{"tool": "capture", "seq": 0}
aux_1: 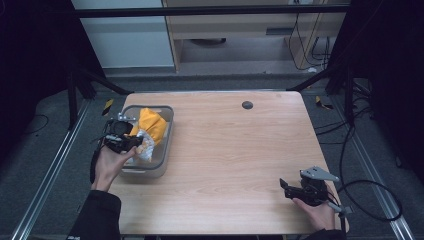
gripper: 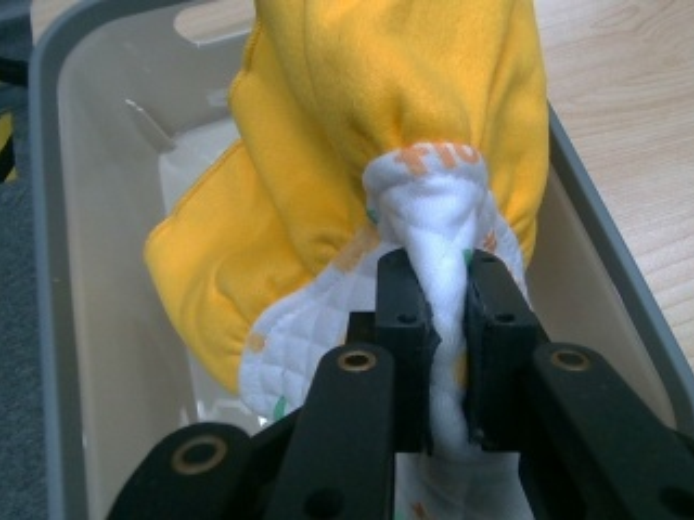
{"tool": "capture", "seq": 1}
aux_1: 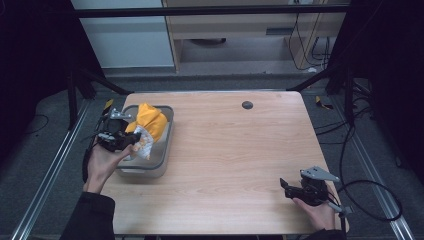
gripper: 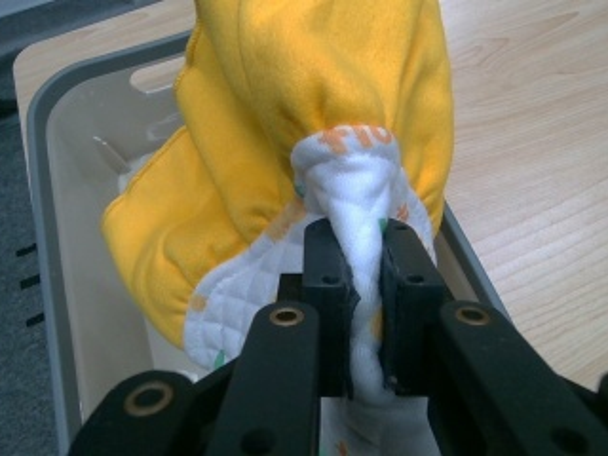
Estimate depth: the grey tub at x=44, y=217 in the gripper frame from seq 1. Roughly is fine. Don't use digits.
Twenty-one centimetres

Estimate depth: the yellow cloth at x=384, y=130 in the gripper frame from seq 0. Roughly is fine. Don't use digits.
Nine centimetres

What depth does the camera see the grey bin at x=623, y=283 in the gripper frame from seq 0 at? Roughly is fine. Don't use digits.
Fifteen centimetres

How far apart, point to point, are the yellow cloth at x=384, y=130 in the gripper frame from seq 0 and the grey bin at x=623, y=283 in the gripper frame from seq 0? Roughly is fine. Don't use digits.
Eleven centimetres

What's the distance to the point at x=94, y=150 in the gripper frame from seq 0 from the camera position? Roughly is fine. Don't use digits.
Twenty-three centimetres

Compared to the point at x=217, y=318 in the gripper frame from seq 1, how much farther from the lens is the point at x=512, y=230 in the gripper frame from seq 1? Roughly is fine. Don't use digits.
Thirteen centimetres

